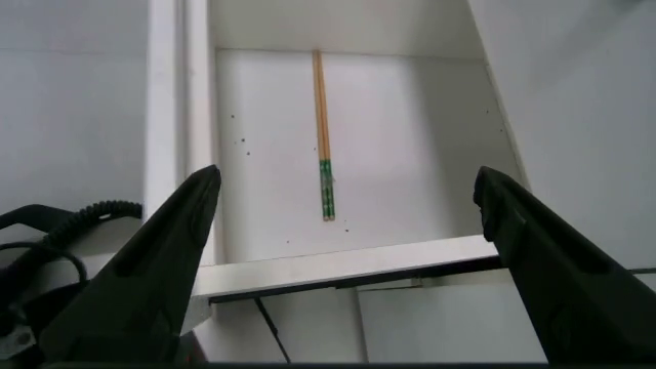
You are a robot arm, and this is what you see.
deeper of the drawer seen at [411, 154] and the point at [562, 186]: the drawer seen at [411, 154]
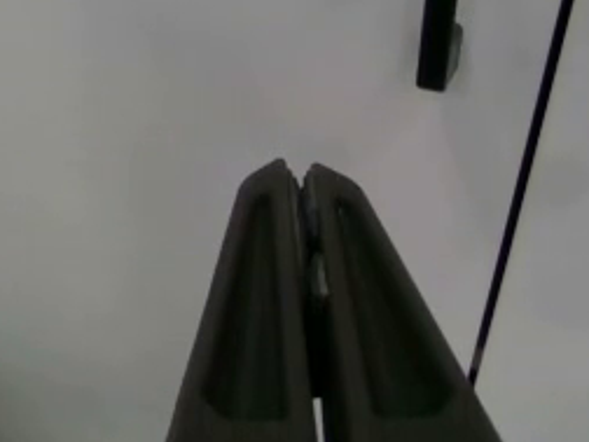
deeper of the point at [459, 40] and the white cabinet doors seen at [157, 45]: the white cabinet doors seen at [157, 45]
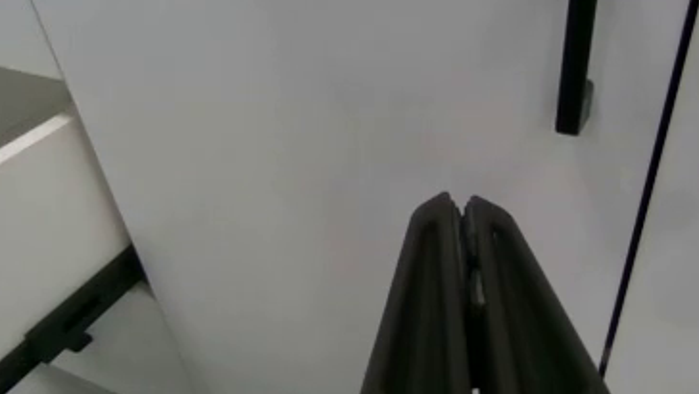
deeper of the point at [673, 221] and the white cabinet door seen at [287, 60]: the white cabinet door seen at [287, 60]
